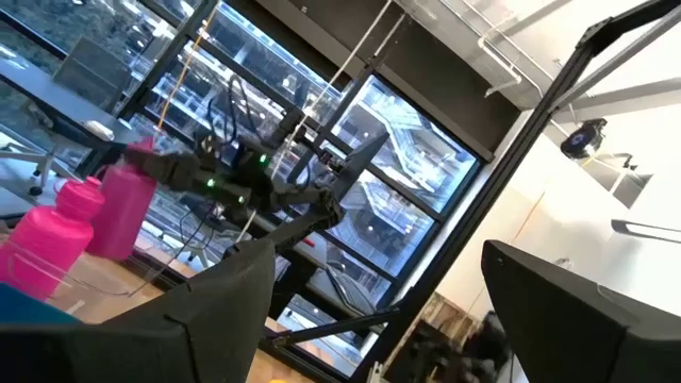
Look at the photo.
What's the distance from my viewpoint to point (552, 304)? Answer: 7.4 cm.
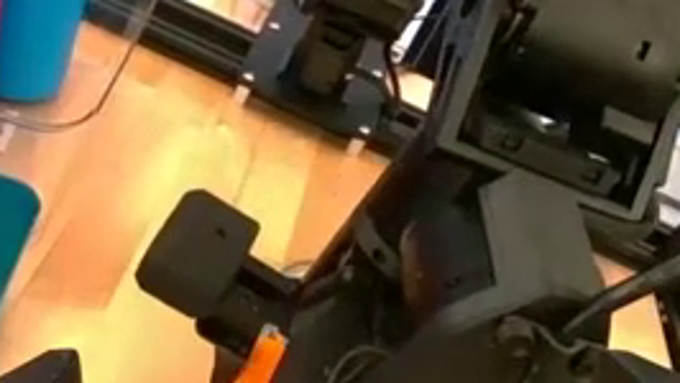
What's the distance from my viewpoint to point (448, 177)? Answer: 27.3 cm.
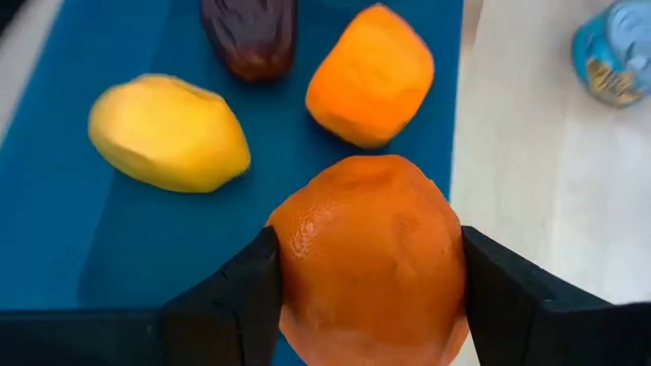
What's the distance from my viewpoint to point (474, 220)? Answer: 22.2 cm.
